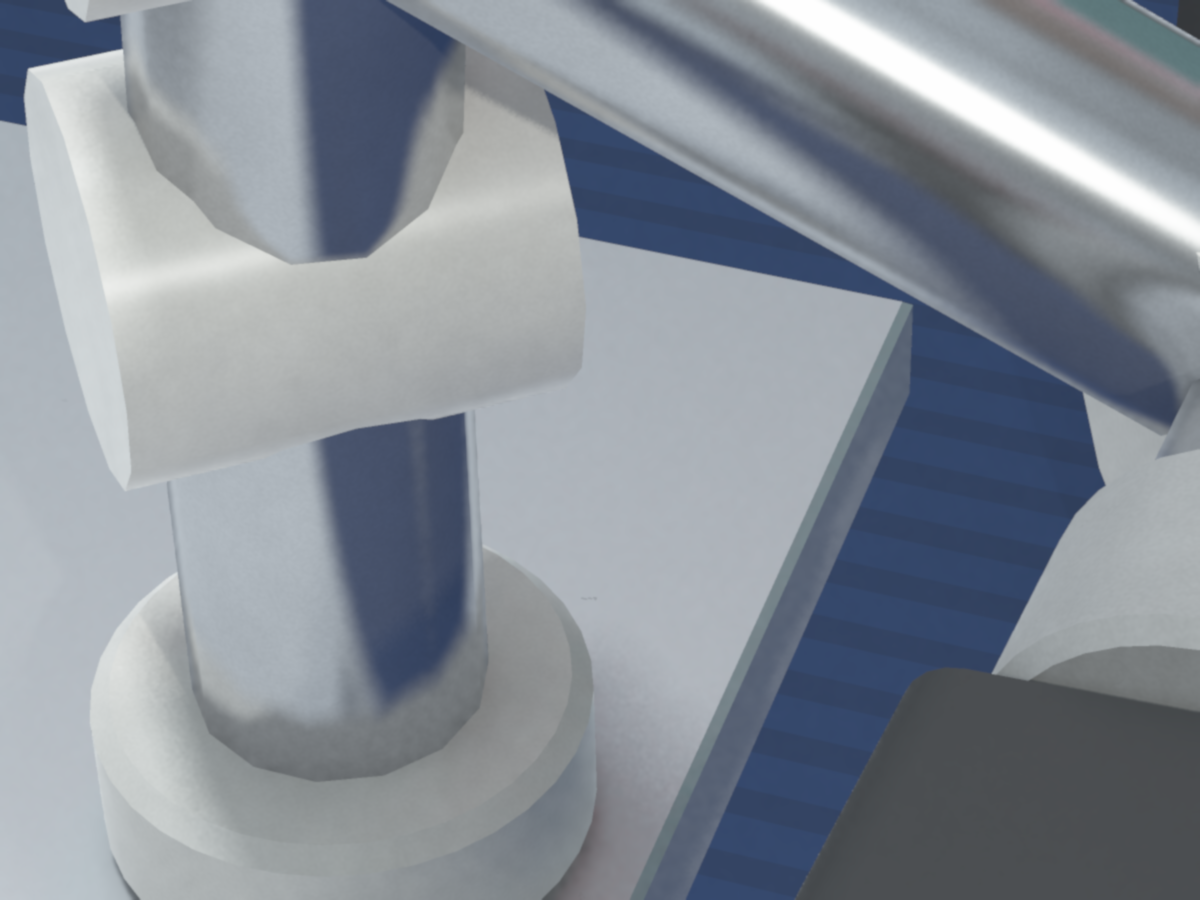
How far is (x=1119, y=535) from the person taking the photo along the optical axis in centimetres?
55.3

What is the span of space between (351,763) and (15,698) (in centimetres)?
10.0

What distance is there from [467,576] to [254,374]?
0.280ft

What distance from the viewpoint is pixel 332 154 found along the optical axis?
2.070 feet

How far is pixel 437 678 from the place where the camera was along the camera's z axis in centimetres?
72.9

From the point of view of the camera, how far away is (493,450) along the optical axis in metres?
0.857

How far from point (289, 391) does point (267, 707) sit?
0.288ft

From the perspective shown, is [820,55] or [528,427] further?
[528,427]

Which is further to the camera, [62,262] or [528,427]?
[528,427]

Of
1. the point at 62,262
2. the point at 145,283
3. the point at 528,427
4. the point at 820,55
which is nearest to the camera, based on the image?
the point at 820,55

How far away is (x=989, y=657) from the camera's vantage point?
1.841 meters

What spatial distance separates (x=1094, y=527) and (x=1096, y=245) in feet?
0.174

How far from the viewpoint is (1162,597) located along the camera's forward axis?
53.4cm

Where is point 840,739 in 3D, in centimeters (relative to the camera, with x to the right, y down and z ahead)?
(10.9, 13.1, 180.4)

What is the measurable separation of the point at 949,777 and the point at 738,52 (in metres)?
0.120

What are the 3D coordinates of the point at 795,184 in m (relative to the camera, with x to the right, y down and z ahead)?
(0.029, -0.040, 0.598)

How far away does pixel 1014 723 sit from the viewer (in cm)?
53.4

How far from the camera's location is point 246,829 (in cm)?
72.7

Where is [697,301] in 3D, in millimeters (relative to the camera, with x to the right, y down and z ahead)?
(22, -33, 894)

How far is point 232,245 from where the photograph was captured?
648mm

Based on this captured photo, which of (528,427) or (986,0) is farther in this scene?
(528,427)

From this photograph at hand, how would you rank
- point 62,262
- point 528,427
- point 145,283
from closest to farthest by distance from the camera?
point 145,283 → point 62,262 → point 528,427

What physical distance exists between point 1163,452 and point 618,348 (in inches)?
11.92
